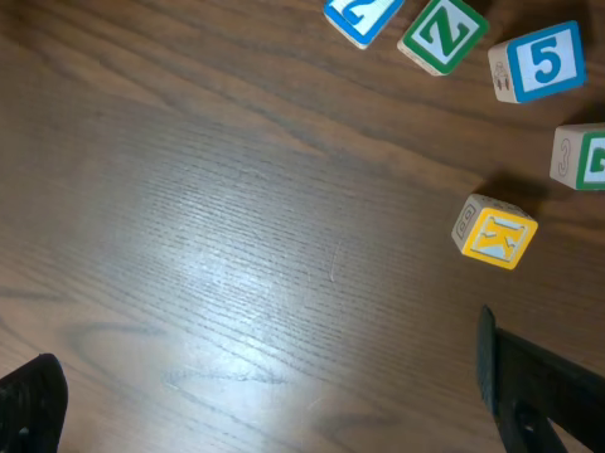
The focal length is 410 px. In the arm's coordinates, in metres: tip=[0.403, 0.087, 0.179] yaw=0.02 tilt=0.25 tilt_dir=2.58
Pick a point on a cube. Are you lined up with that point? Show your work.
Cube: at (604, 150)
Where the gripper would land: (319, 197)
Error right in the picture ≈ 0.141 m
Error up in the picture ≈ 0.039 m
Picture right, in the arm's axes = (cos(yaw), sin(yaw)) = (cos(0.02), sin(0.02)) = (1.000, 0.020)
Picture up, in the arm's axes = (-sin(yaw), cos(yaw)) = (-0.020, 1.000)
Move = error right × picture right + error up × picture up = 0.141 × (1.000, 0.020) + 0.039 × (-0.020, 1.000) = (0.140, 0.042) m
Goal = tip + move = (0.403, 0.087) + (0.140, 0.042) = (0.543, 0.129) m
Distance to move = √(0.140² + 0.042²) = 0.146 m
Lined up (within 0.02 m)? 0.146 ≥ 0.02, so no
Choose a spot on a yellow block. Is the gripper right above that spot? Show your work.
Yellow block: at (503, 232)
Where the gripper would land: (319, 197)
Error right in the picture ≈ 0.103 m
Error up in the picture ≈ -0.006 m
Picture right, in the arm's axes = (cos(yaw), sin(yaw)) = (cos(0.02), sin(0.02)) = (1.000, 0.020)
Picture up, in the arm's axes = (-sin(yaw), cos(yaw)) = (-0.020, 1.000)
Move = error right × picture right + error up × picture up = 0.103 × (1.000, 0.020) + (-0.006) × (-0.020, 1.000) = (0.103, -0.004) m
Goal = tip + move = (0.403, 0.087) + (0.103, -0.004) = (0.506, 0.083) m
Distance to move = √(0.103² + (-0.004)²) = 0.103 m
Lined up (within 0.02 m)? 0.103 ≥ 0.02, so no
